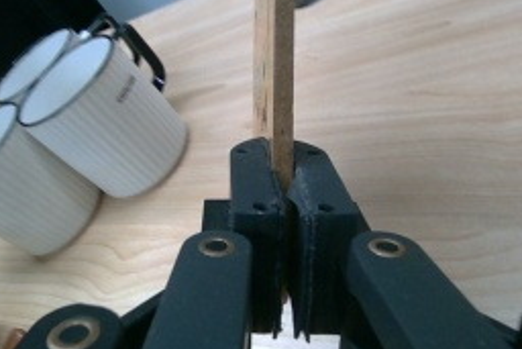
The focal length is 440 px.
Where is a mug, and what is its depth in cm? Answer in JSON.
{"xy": [100, 115], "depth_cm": 28.6}
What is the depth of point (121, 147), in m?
0.304
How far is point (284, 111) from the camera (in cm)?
9.0
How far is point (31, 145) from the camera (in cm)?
31.2
